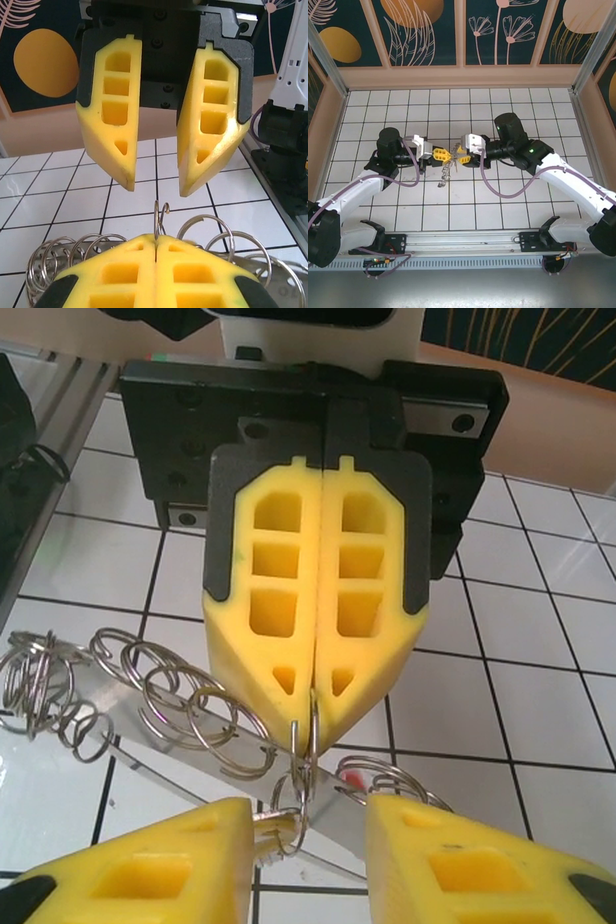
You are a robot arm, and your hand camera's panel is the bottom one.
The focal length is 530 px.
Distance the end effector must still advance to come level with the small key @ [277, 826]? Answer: 1.7 cm
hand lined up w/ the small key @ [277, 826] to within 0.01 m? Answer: no
